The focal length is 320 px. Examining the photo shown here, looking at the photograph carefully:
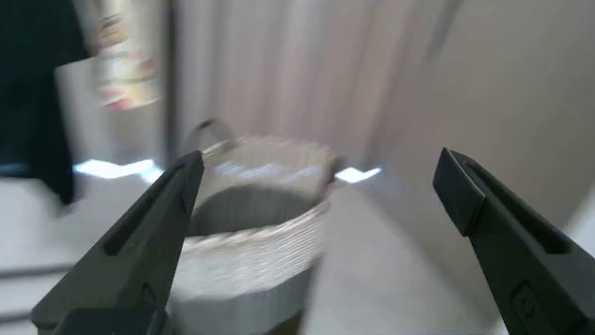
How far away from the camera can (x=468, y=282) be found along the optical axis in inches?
42.70

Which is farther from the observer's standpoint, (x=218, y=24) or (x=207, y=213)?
(x=218, y=24)

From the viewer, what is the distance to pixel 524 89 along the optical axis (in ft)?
3.243

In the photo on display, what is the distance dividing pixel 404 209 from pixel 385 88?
577mm

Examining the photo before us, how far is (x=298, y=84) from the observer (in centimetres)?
137.2

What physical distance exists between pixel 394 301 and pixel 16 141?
1.082 meters

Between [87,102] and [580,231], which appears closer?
[580,231]

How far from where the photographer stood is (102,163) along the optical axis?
51.30 inches

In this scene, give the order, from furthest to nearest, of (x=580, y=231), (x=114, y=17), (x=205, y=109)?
(x=205, y=109) > (x=580, y=231) > (x=114, y=17)

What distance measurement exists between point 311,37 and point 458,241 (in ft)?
3.224

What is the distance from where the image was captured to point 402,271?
115.0 cm

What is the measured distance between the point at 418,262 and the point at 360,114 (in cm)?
72.7

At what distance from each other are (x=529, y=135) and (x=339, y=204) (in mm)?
781

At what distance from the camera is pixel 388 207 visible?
1466mm

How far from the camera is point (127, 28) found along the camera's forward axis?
46.1cm

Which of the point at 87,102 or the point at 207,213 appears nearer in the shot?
the point at 207,213

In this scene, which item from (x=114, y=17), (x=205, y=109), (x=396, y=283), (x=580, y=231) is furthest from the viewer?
(x=205, y=109)

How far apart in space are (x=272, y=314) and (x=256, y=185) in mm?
381

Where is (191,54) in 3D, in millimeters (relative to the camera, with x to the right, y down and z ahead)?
(-412, -438, 1203)

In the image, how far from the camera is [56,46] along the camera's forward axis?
18.81 inches

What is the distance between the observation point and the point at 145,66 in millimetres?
502

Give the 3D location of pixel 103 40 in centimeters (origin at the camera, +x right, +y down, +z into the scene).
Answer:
(-29.1, -19.1, 46.1)

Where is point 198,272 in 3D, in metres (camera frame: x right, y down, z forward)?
(-0.175, 0.185, 0.545)
